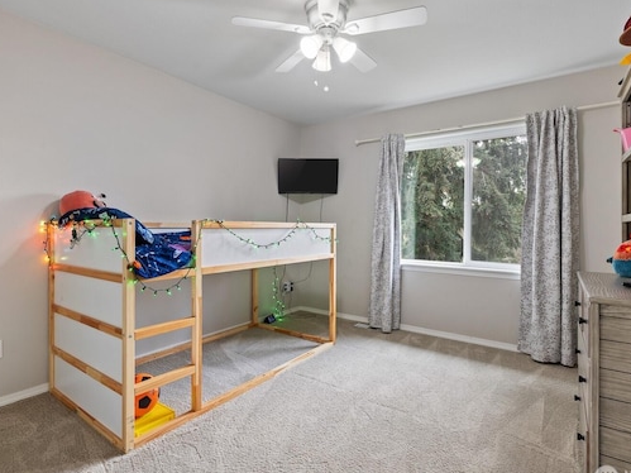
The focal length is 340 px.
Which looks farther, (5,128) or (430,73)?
(430,73)

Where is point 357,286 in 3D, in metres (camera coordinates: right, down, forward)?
(0.48, 0.57, 3.99)

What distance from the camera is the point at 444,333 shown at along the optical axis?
347 cm

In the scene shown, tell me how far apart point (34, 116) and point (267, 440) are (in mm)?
2425

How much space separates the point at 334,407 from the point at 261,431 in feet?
1.60

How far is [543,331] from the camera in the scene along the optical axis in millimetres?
2875

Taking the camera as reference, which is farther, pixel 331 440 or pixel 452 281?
pixel 452 281

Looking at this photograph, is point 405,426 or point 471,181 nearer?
point 405,426

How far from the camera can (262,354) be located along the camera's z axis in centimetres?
295

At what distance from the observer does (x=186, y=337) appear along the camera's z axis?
314cm

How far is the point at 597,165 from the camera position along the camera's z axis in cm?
277

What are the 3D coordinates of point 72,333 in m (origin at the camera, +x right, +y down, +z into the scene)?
(-1.46, 0.58, 2.03)

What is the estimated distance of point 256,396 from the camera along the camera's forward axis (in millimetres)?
2249

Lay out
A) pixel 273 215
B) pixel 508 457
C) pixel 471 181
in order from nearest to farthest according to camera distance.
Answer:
pixel 508 457 → pixel 471 181 → pixel 273 215

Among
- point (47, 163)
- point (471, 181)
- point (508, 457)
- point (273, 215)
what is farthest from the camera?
point (273, 215)

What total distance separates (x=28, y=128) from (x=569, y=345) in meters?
4.16

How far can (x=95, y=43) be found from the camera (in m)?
2.36

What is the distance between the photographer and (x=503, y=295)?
3.18 metres

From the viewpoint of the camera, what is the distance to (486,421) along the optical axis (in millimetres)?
2019

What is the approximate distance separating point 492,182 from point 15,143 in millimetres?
3762

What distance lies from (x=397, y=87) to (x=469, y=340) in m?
2.48

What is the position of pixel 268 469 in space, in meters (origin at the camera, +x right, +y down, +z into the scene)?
(-0.22, 1.07, 1.59)

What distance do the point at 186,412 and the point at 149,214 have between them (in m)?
1.56
